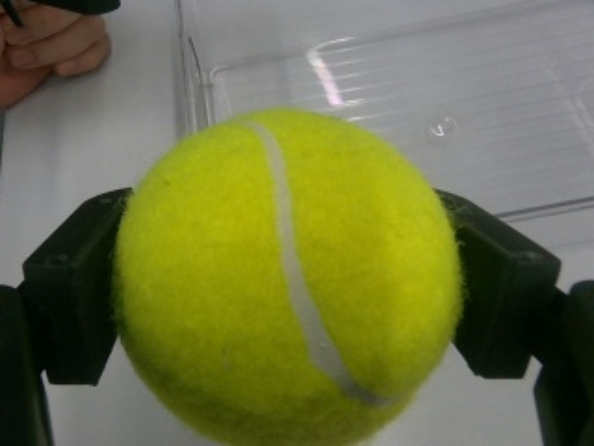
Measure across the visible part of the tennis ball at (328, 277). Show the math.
True span ≈ 6.4 cm
Edges: (116, 277), (459, 277)
Apparent span = 459 - 116 = 343 px
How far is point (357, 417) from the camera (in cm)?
6.8
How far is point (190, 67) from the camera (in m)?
0.266
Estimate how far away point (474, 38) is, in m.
0.248
